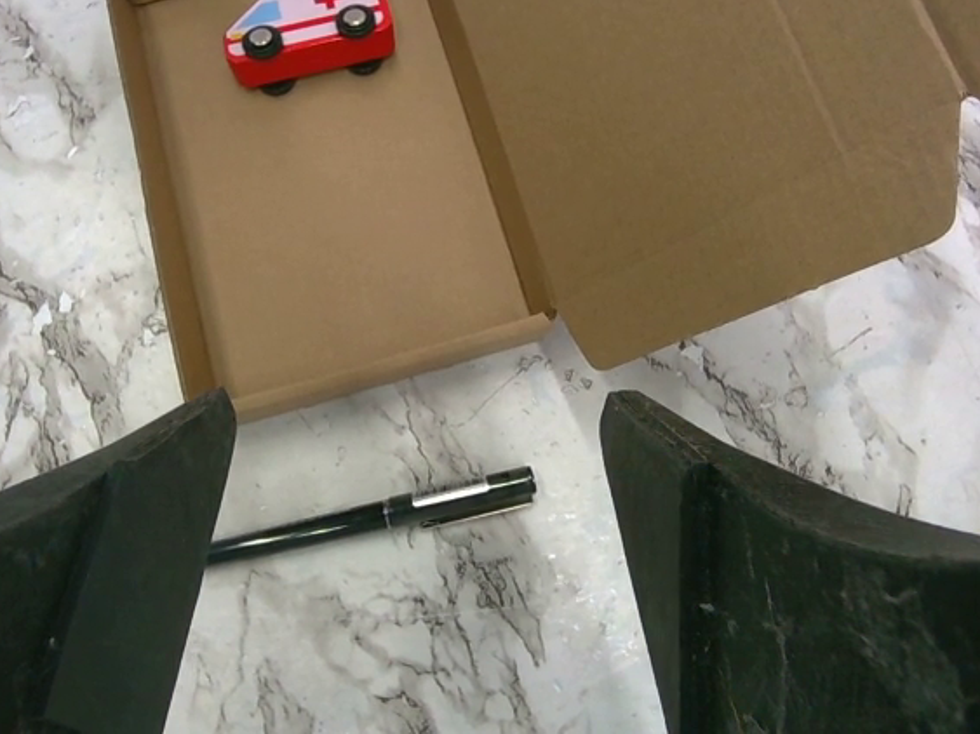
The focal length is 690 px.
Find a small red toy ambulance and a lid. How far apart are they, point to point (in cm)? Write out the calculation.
Small red toy ambulance: pixel (326, 25), depth ≈ 28.0 cm
Lid: pixel (719, 80), depth ≈ 18.7 cm
Offset in the image plane ≈ 13.6 cm
Depth offset = 28.0 - 18.7 = 9.3 cm
Total distance = √(offset in the image plane² + depth offset²) = √(13.6² + 9.3²) = 16.5 cm
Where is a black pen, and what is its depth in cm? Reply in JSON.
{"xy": [503, 491], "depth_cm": 25.0}
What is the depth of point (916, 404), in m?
0.267
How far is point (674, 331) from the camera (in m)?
0.203
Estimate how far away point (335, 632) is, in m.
0.249
